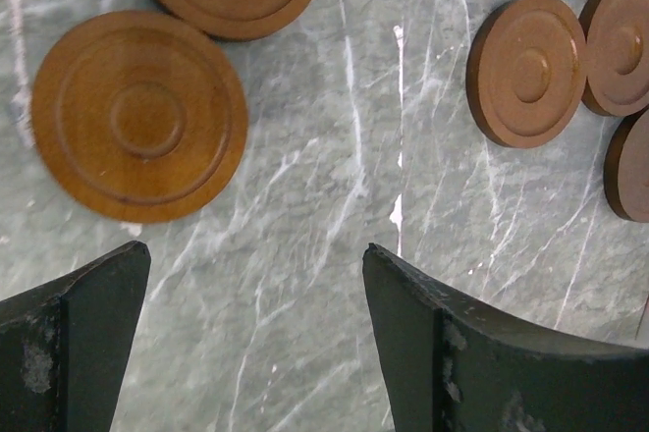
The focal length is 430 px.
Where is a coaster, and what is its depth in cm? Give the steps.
Pixel: (140, 114)
Edges: (32, 116), (246, 116)
Size in the image = 246 - 32 = 214 px
Physical size ≈ 10.8 cm
Depth = focal length · physical size / size in the image = 430 · 10.8 / 214 = 21.7 cm
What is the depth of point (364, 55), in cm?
27.1
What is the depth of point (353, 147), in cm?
28.0
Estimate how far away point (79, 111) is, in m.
0.211
